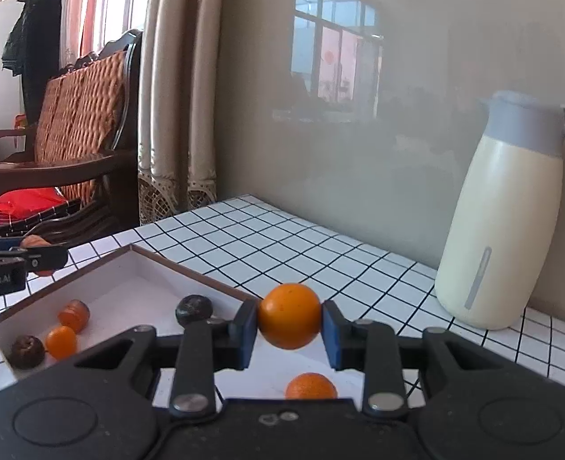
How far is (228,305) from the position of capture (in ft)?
1.074

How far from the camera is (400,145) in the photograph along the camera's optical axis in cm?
47.5

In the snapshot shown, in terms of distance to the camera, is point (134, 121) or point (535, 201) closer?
point (535, 201)

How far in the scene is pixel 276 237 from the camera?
541 millimetres

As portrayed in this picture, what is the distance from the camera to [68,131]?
3.569 feet

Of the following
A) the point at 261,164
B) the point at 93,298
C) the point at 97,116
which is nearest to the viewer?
the point at 93,298

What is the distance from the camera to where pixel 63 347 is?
24.7 cm

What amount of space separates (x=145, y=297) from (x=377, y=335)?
13.07 inches

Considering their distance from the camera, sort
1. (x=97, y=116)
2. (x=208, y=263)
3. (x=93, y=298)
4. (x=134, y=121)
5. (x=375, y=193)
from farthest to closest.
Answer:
1. (x=97, y=116)
2. (x=134, y=121)
3. (x=375, y=193)
4. (x=208, y=263)
5. (x=93, y=298)

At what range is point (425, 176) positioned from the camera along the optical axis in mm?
461

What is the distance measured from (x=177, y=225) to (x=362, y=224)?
315 millimetres

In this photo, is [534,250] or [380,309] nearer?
[534,250]

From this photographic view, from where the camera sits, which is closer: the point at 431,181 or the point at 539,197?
the point at 539,197

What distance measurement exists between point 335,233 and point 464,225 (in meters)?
0.255

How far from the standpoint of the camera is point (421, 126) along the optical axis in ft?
1.457

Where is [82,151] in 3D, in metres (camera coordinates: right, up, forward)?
(-0.643, 0.250, 0.904)

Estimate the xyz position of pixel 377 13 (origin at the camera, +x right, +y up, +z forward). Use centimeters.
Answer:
(14.9, 34.5, 43.3)

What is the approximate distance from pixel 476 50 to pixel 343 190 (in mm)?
323

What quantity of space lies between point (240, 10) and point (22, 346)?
2.365 feet

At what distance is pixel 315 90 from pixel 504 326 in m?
0.480

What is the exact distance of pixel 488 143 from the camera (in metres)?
0.306

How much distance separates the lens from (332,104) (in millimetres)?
537

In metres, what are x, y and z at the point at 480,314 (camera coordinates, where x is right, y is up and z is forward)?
(0.231, -0.098, 0.330)
